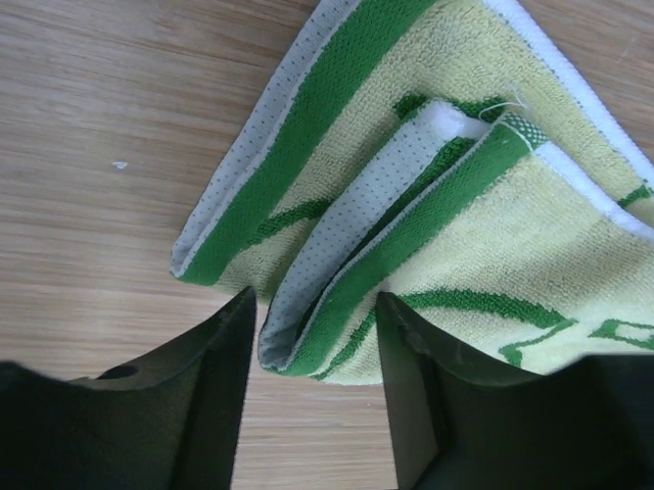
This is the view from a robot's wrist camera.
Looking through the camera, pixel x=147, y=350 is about 0.180m away.
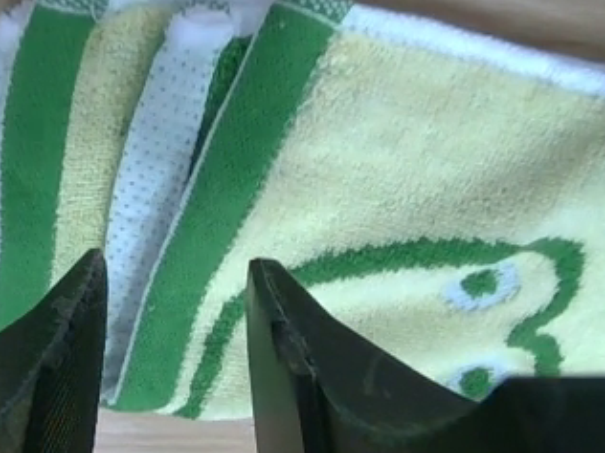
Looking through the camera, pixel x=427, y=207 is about 0.187m away.
